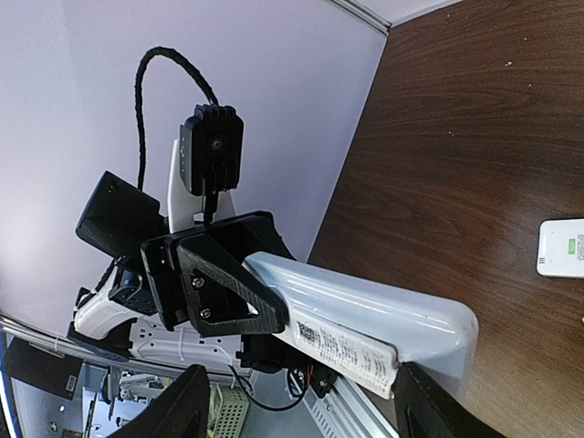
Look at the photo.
point x=119, y=33 distance to camera = 48.5 centimetres
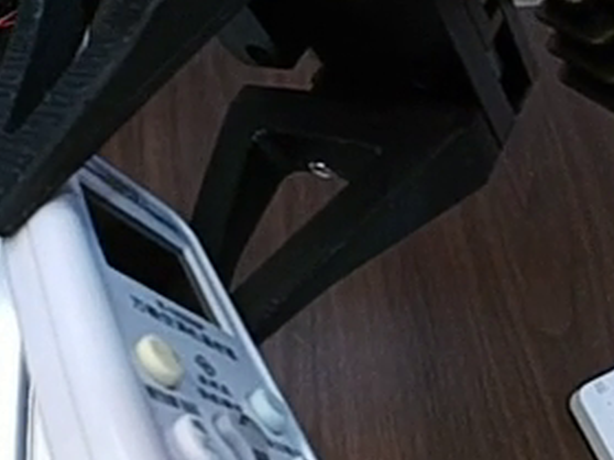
point x=542, y=269 distance to camera = 42.0 centimetres
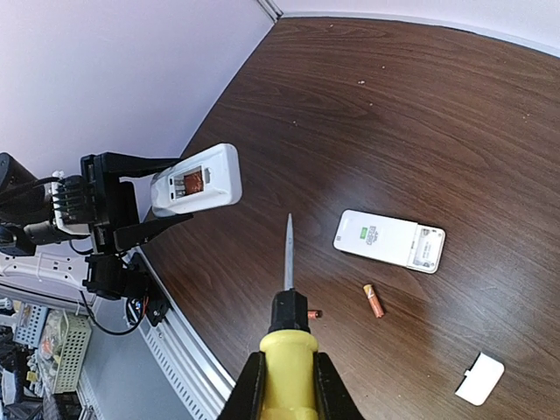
point x=56, y=313 distance to camera = 64.4 centimetres
